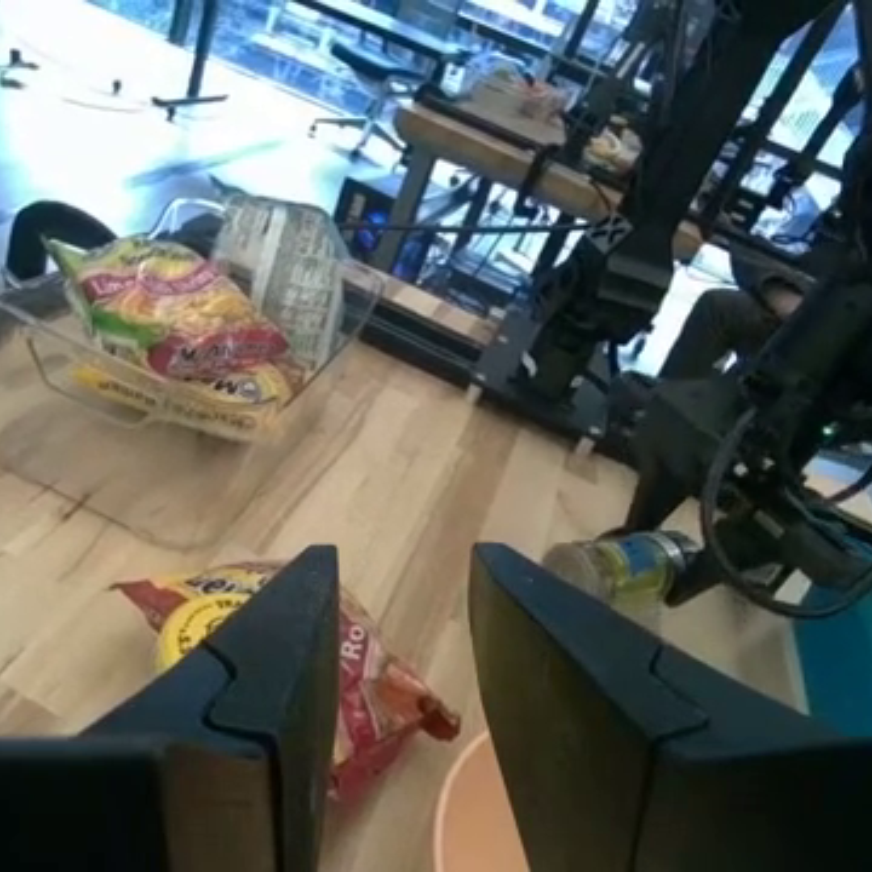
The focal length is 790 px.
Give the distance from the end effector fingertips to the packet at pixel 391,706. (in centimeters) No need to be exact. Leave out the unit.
26
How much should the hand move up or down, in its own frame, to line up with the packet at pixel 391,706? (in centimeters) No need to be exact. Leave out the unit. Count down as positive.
17
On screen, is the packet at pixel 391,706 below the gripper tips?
yes
